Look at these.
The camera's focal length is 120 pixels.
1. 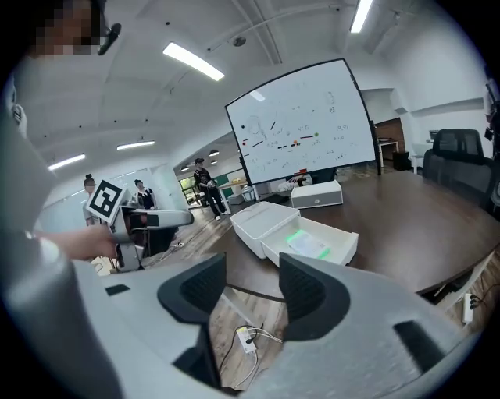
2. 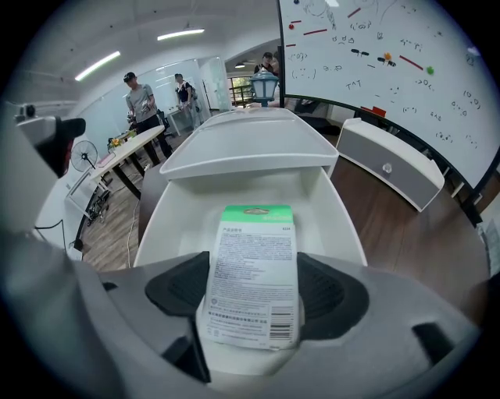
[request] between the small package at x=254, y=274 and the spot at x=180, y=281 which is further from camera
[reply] small package at x=254, y=274
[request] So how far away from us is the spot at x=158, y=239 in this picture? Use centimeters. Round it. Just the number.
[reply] 9
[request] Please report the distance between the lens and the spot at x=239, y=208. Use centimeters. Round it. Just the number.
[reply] 11
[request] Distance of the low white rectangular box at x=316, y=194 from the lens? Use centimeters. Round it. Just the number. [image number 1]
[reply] 53
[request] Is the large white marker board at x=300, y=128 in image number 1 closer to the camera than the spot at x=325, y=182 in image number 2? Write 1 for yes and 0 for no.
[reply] 0
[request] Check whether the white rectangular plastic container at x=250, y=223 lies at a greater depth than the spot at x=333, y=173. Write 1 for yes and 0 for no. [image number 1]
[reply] 0
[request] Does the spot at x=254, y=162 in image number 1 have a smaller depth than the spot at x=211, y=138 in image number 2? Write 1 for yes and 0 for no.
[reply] 0
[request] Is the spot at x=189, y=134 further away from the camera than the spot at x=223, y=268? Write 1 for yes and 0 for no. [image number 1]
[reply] 1
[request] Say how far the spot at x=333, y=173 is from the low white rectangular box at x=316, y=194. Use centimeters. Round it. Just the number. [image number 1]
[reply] 62
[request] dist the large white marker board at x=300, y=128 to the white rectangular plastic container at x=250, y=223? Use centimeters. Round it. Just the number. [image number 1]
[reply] 82
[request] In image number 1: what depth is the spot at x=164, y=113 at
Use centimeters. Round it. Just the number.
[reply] 292
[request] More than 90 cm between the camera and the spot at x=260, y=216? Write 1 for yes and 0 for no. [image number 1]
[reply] 0
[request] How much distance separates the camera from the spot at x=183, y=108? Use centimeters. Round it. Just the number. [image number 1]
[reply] 319
